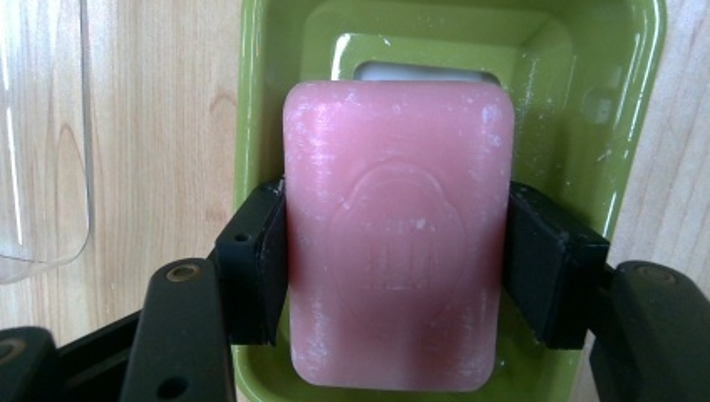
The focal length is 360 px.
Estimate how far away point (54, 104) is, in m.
0.134
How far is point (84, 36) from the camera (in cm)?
12.7
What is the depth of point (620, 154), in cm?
7.9
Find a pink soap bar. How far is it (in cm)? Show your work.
Position in the image: (397, 146)
Edges: (288, 236), (503, 236)
Size in pixels = 503 - 288 = 215 px
True size: about 4.5 cm
Distance = focal length * true size / size in pixels = 360 * 4.5 / 215 = 7.5 cm
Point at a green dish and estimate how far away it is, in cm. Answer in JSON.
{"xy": [568, 52], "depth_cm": 9.6}
